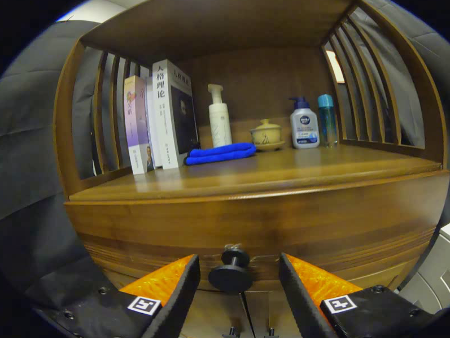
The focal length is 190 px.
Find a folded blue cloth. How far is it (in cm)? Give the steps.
Location: (219, 153)
Opposite edges: (185, 158), (255, 148)
Apparent span = sqrt((255 - 185)^2 + (158 - 148)^2) = 71 px
True span ≈ 13.4 cm
Depth = focal length * true span / apparent span = 190 * 13.4 / 71 = 35.9 cm
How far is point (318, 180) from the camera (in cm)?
14.9
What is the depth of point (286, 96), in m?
0.442
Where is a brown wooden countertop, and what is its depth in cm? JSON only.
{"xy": [271, 180], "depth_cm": 16.1}
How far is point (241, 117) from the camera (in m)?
0.471
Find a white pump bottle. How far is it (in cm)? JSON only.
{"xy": [219, 117], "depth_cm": 38.0}
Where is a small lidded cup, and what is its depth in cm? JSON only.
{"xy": [266, 134], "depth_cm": 38.9}
